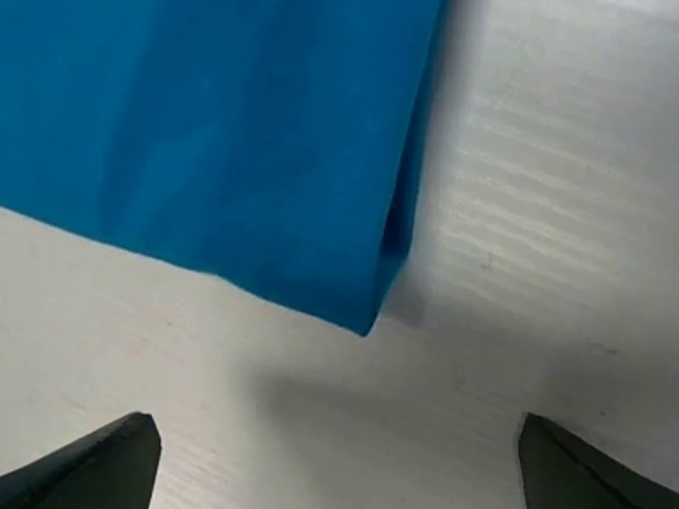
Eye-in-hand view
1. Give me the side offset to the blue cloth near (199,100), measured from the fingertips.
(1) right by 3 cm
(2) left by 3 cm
(2) left by 3 cm
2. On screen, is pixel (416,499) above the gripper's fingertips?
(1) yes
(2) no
(2) no
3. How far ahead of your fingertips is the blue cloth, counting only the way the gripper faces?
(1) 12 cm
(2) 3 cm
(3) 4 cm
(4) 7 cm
(3) 4 cm
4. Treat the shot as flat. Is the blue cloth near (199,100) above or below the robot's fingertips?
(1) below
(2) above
(2) above
